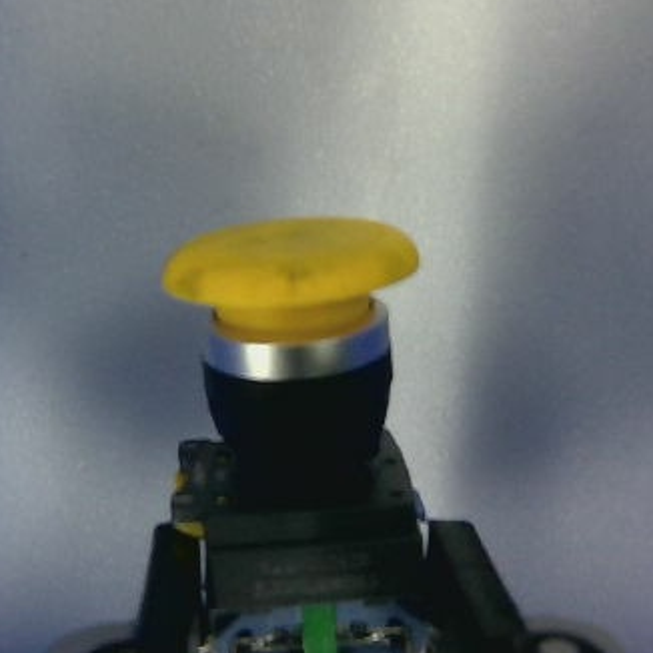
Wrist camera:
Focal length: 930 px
Q1. Sideways and up-down adjustment to point the claw at the yellow-capped button?
A1. left by 0.006 metres, up by 0.054 metres

Q2. What's the depth to the yellow-capped button?
A2. roughly 0.138 metres

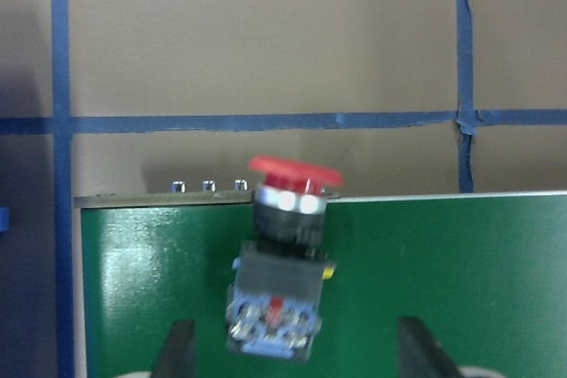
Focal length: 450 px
Q3. What's the depth to the red-capped button at column 287, row 175?
A3. roughly 0.203 metres

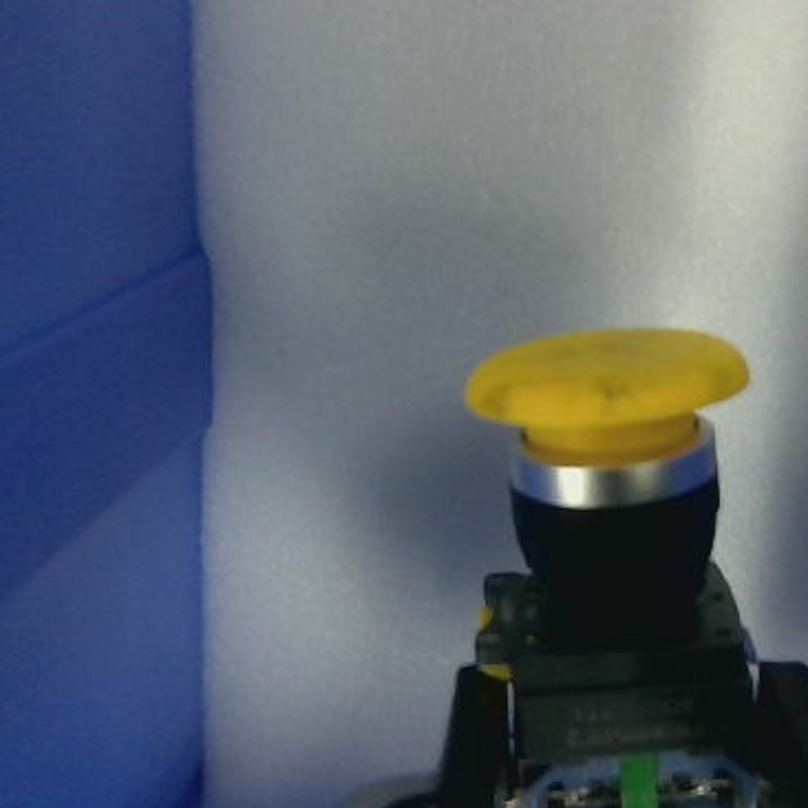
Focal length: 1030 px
Q4. What's the depth to the yellow-capped button?
A4. roughly 0.142 metres

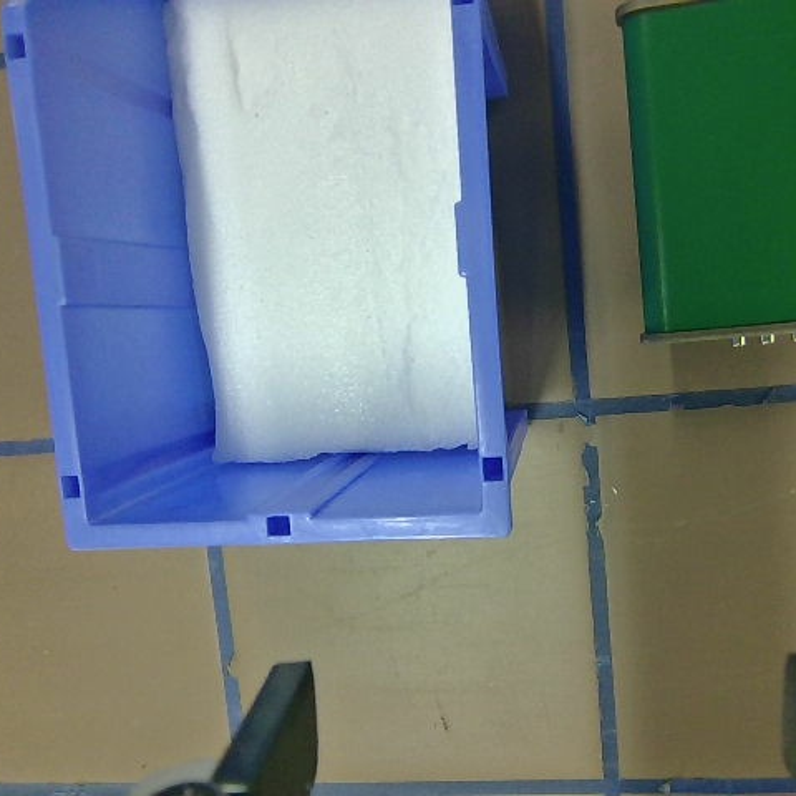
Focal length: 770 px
Q5. What's the depth to the bin at column 141, row 481?
A5. roughly 0.384 metres

